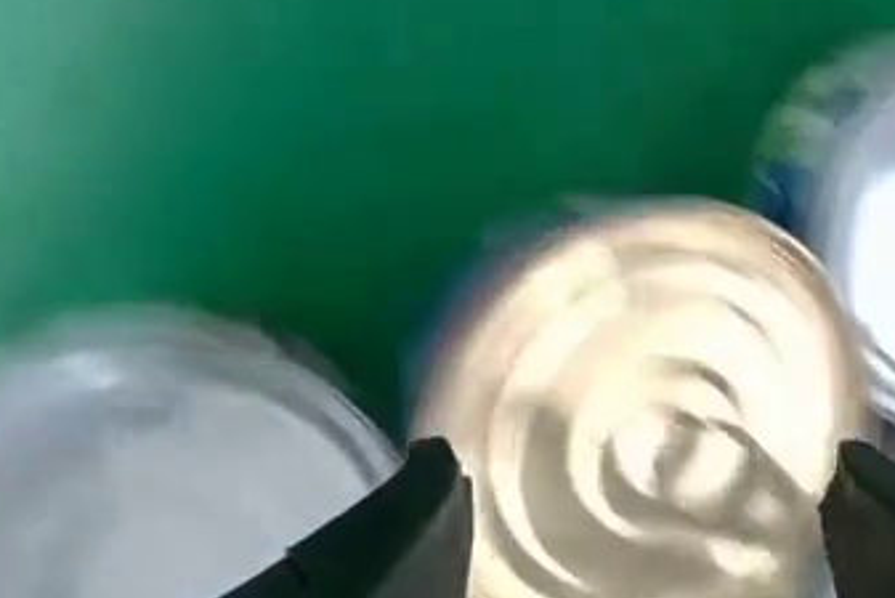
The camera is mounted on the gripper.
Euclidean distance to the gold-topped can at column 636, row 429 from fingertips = 2 centimeters
